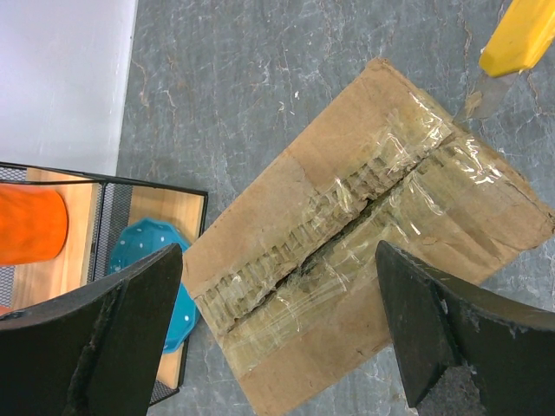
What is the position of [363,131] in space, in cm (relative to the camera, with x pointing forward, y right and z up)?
(15.6, 3.7, 3.6)

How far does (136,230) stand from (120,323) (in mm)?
456

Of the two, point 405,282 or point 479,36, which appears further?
point 479,36

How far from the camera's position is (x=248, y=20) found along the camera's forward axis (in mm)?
469

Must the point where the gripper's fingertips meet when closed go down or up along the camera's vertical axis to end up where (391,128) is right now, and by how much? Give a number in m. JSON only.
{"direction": "up", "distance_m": 0.054}

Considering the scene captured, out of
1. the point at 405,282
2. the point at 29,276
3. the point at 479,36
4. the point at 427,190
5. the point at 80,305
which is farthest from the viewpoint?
the point at 29,276

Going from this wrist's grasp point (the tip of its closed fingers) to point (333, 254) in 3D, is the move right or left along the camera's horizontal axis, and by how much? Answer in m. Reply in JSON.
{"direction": "right", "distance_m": 0.025}

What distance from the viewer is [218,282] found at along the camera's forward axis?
0.186 m

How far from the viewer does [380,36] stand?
37.4cm

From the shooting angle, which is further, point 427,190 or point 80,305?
point 427,190

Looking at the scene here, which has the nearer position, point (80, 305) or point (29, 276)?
point (80, 305)

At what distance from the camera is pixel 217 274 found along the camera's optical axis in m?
0.187

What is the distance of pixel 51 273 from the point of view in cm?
38.4

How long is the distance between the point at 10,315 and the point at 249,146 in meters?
0.396

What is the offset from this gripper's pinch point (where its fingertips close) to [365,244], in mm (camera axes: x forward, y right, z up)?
(0, 38, 3)

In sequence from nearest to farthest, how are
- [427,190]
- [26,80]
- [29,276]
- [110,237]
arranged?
1. [427,190]
2. [29,276]
3. [26,80]
4. [110,237]

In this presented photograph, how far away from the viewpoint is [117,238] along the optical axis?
22.36 inches

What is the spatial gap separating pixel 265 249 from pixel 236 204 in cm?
3.2

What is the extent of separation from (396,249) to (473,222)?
0.100 ft

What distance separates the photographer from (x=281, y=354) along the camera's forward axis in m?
0.162

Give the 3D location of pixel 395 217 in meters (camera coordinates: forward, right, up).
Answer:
(0.144, 0.048, -0.004)

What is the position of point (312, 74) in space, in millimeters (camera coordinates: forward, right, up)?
(415, 37, 164)

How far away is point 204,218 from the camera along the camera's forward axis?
0.489 m

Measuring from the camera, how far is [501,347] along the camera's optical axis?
65 millimetres

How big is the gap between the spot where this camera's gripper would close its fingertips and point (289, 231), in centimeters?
2.0

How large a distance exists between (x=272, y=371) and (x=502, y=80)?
0.156 m
